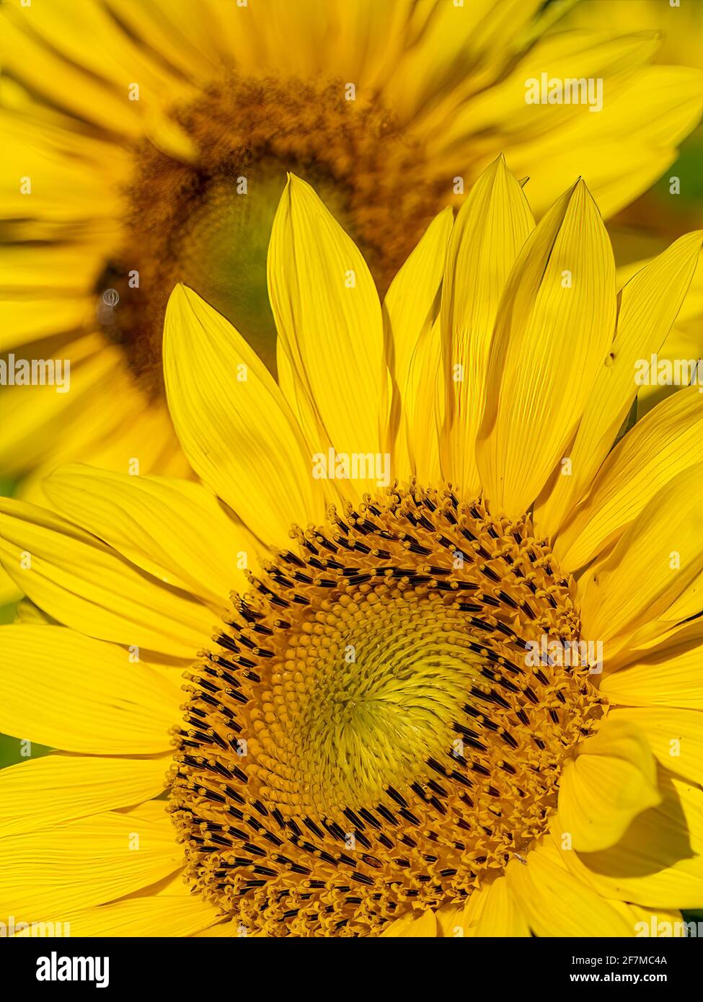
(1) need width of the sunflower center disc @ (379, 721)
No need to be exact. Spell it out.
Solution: ten centimetres
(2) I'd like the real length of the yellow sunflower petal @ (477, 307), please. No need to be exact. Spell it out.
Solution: seven centimetres
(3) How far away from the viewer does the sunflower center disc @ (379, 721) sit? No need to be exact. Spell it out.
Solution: thirty-four centimetres
